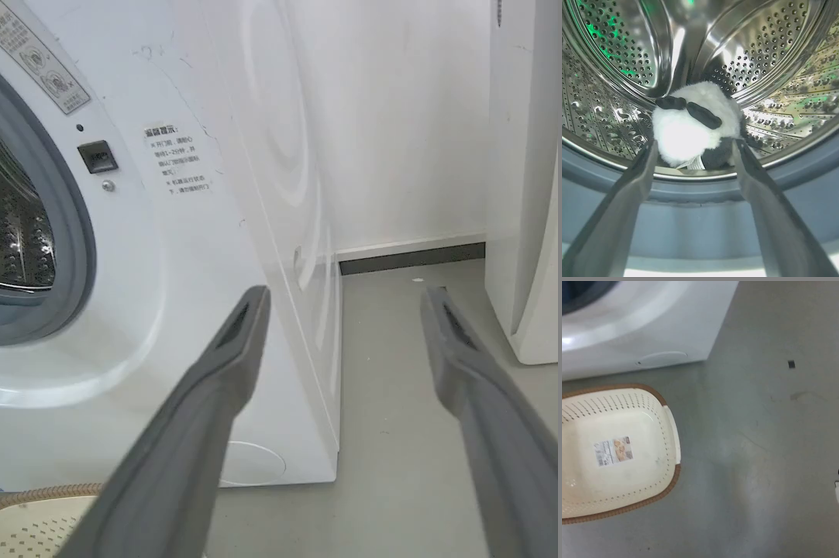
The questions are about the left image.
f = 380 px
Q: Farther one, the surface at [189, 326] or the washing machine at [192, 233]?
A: The surface at [189, 326].
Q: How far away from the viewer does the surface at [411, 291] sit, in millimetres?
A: About 812 mm.
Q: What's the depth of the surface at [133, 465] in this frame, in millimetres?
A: About 64 mm.
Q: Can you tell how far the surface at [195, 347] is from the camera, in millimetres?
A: About 376 mm.
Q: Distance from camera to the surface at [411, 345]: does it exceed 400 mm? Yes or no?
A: Yes.
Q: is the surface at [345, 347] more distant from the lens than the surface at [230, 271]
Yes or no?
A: Yes.
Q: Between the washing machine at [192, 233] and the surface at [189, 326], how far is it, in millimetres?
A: About 97 mm.
